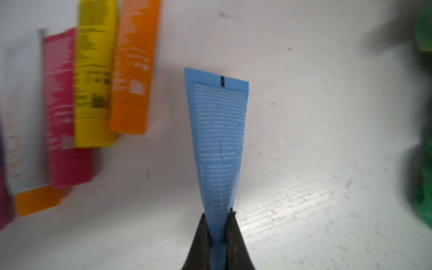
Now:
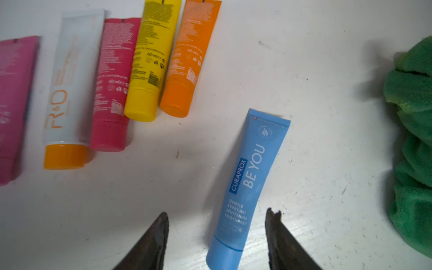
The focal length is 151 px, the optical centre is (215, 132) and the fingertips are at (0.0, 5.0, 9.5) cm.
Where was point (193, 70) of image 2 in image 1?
[138, 79]
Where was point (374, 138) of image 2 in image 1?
[394, 105]
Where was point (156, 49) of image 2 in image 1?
[95, 63]
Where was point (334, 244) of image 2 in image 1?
[338, 246]
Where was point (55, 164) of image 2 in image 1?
[29, 210]
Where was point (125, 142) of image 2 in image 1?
[92, 172]
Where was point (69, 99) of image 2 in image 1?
[22, 144]
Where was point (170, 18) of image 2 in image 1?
[106, 17]
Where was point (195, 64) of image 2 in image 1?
[139, 70]
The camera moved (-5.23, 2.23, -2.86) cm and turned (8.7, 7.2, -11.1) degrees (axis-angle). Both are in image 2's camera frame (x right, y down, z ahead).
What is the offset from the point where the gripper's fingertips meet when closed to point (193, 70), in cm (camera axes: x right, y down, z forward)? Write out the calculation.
Match in image 1: (138, 79)
Lens distortion: small
With the camera's turn undone = (138, 79) rotated by (-8.7, -7.2, 11.1) degrees = (127, 85)
Shift in x = 127 - 193 = -66 px
Pixels from centre = 127 - 215 = -88 px
Depth = (focal length * move right - pixels from centre * move ahead) / shift = (151 * (-5.23) - (-88) * (-2.86)) / (-66) = (-789.73 - 251.68) / (-66) = -1041.41 / (-66) = 15.8 cm
Right of the camera ~ -2.3 cm
Down from the camera ~ -6.1 cm
Offset = (right, down, depth) - fingertips = (-2.3, -6.1, 15.8) - (0.0, 5.0, 9.5) = (-2.3, -11.1, 6.3) cm
Between the fingers? no
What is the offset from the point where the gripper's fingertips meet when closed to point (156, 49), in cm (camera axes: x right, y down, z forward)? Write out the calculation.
Match in image 1: (95, 63)
Lens distortion: small
With the camera's turn undone = (95, 63) rotated by (-8.7, -7.2, 11.1) degrees = (86, 59)
Shift in x = 86 - 156 = -70 px
Pixels from centre = 86 - 215 = -129 px
Depth = (focal length * move right - pixels from centre * move ahead) / shift = (151 * (-5.23) - (-129) * (-2.86)) / (-70) = (-789.73 - 368.94) / (-70) = -1158.67 / (-70) = 16.6 cm
Right of the camera ~ -6.4 cm
Down from the camera ~ -8.6 cm
Offset = (right, down, depth) - fingertips = (-6.4, -8.6, 16.6) - (0.0, 5.0, 9.5) = (-6.4, -13.6, 7.1) cm
Between the fingers? no
